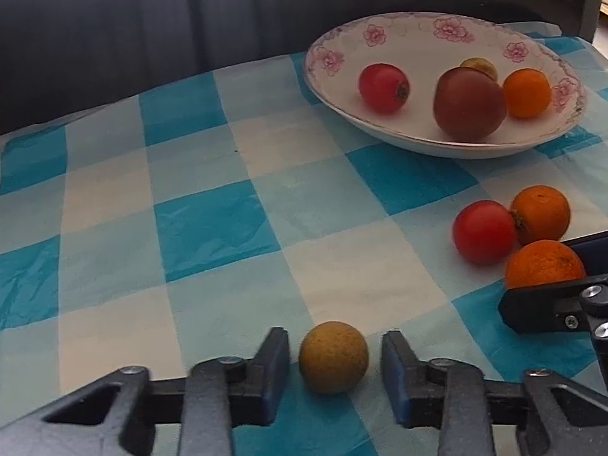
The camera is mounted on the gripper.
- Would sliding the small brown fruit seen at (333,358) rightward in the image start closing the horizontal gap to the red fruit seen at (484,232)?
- Yes
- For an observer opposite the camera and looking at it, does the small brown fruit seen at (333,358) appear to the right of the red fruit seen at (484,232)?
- Yes
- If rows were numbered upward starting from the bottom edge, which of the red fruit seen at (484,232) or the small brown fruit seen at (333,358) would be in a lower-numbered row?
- The small brown fruit
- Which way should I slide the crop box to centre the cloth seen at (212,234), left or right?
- Left
